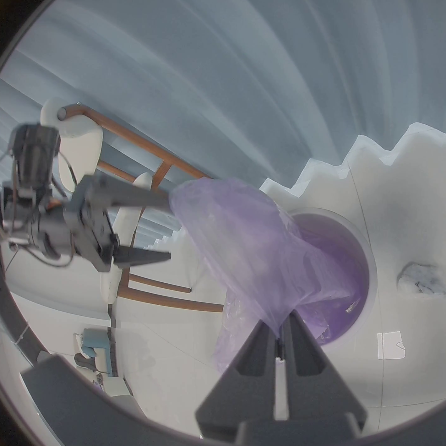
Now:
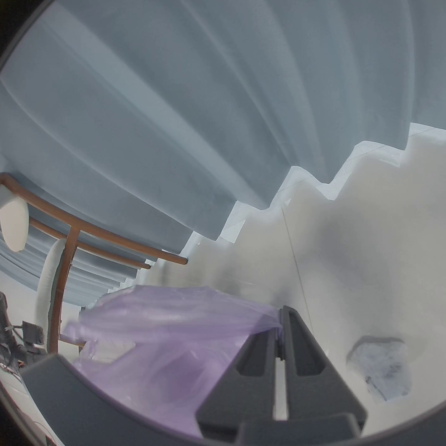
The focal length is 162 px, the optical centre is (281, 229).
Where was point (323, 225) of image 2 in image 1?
[384, 181]
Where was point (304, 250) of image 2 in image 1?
[368, 198]
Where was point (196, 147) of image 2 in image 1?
[302, 108]
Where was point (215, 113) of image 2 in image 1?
[323, 86]
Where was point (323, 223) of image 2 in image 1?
[383, 179]
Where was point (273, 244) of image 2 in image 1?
[342, 193]
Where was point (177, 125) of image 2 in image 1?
[297, 89]
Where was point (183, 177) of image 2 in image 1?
[280, 130]
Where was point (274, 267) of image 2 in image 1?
[343, 209]
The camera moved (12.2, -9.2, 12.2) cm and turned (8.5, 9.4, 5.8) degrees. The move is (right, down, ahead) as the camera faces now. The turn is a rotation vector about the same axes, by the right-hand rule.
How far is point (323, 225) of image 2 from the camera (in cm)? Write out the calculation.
Same point in image 1: (384, 181)
Lens distortion: too large to triangulate
Depth ≈ 36.3 cm
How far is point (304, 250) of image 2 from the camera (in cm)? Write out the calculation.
Same point in image 1: (368, 198)
Lens distortion: too large to triangulate
Depth ≈ 36.3 cm
